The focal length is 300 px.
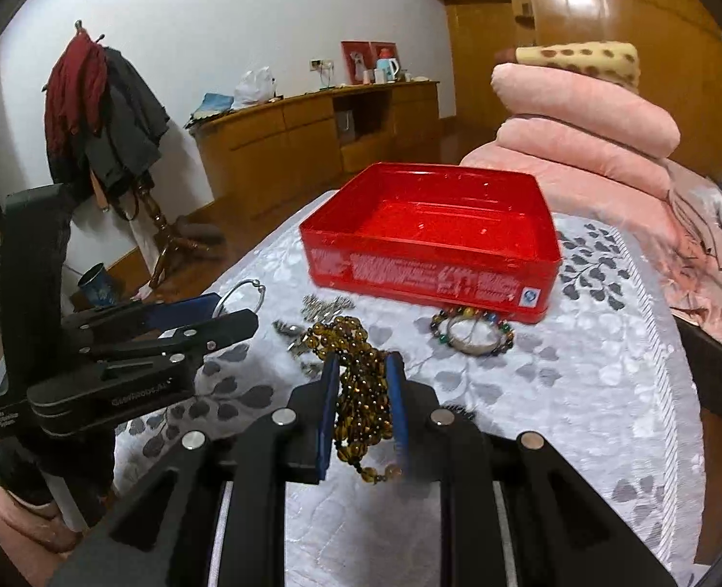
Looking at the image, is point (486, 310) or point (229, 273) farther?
point (229, 273)

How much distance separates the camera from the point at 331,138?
1733 mm

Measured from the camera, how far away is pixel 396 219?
421mm

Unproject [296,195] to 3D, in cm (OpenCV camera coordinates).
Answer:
(-39.8, -60.5, 174.0)

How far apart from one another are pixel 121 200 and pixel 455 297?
163.4cm

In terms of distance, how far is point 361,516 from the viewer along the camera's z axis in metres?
0.14

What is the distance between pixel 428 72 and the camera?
2.73 m

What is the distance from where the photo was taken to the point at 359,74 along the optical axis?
214.0cm

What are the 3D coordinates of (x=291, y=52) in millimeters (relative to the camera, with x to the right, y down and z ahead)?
(-521, -1798, 1633)

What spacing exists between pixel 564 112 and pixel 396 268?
2.762 ft

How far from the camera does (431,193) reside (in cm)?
42.8

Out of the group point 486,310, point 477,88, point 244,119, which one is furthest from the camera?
point 477,88

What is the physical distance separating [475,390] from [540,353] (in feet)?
0.23

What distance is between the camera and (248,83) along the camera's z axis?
127.9 cm

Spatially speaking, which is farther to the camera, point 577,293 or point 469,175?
point 469,175

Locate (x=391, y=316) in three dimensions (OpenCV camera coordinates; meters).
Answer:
(0.029, 0.021, 0.274)

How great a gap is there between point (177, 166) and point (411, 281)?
1.87 meters

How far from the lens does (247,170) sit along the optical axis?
4.720 feet

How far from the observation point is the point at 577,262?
0.29 metres

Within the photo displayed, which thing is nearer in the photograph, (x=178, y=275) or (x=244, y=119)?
(x=244, y=119)

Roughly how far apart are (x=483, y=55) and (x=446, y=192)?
3.77 metres

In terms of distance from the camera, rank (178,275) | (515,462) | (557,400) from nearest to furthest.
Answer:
(515,462)
(557,400)
(178,275)

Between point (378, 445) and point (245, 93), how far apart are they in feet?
5.90
